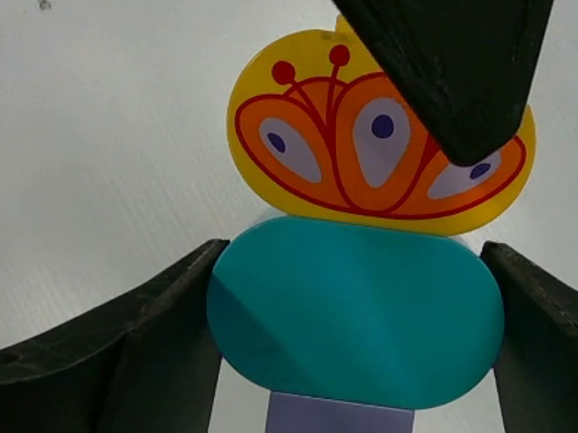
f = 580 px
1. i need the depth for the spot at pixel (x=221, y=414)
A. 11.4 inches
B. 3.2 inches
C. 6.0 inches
A
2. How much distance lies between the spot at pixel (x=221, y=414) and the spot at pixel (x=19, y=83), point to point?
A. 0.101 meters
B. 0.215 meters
B
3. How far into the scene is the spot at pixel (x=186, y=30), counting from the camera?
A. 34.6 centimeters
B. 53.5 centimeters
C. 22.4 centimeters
A
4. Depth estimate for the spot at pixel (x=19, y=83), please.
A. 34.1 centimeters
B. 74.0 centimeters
A
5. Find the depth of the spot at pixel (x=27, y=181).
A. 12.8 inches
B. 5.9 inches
A
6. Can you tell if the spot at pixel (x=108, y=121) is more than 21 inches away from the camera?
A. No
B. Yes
A
